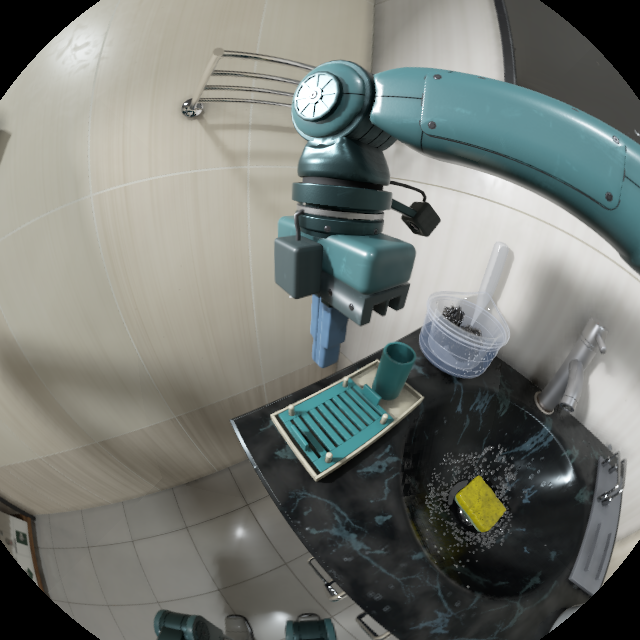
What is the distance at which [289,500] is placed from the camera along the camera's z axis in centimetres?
17.8

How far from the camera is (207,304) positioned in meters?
0.478

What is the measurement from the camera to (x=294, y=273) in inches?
5.58

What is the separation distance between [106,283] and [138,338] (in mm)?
145

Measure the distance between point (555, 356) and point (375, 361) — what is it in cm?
35.3

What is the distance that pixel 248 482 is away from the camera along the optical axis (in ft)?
2.684

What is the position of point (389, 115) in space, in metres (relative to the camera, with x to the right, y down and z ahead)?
(0.035, -0.102, 0.082)

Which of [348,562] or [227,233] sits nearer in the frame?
[348,562]

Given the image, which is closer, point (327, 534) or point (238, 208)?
point (327, 534)

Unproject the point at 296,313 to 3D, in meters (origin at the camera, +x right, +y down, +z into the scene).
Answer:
(-0.066, -0.018, 0.651)

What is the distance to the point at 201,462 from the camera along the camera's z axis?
0.739 m

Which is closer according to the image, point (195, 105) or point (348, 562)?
point (348, 562)

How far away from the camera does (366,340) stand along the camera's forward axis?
2.378ft

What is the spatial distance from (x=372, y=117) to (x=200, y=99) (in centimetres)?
35.2

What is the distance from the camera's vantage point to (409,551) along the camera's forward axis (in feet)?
0.426

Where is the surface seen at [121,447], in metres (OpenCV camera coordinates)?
(-0.636, 0.408, 0.476)

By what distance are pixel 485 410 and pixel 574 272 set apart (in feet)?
0.923

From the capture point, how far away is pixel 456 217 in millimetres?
377

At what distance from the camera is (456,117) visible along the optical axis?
0.063 meters

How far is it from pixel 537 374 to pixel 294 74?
776 millimetres

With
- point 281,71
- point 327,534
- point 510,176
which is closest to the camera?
point 510,176

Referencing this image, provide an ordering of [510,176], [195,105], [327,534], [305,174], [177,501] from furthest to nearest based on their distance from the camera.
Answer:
[177,501]
[195,105]
[327,534]
[305,174]
[510,176]

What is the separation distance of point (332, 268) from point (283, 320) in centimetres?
50.6
